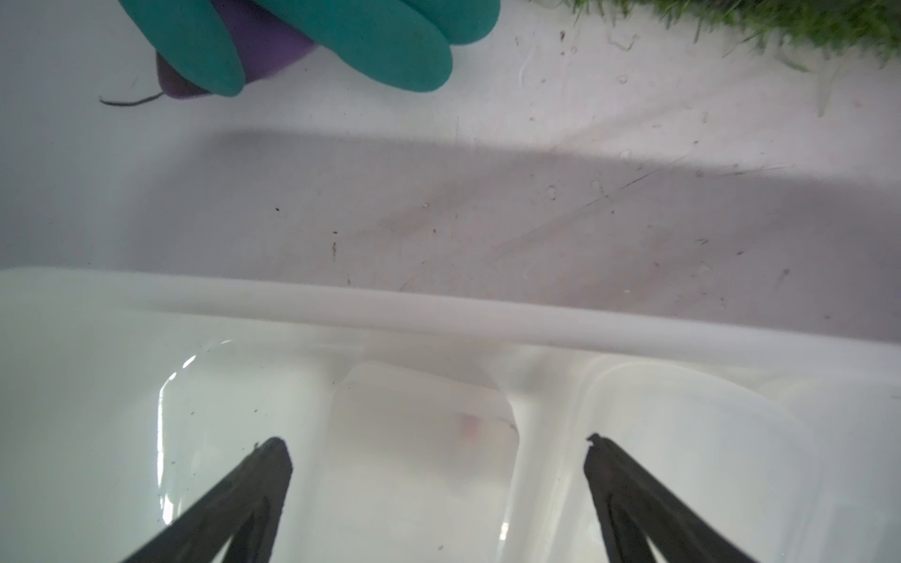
Q1. gap between jaw tips and the white storage box at (x=433, y=405)?
(A) 7 centimeters
(B) 24 centimeters
(C) 13 centimeters
(D) 4 centimeters
A1. D

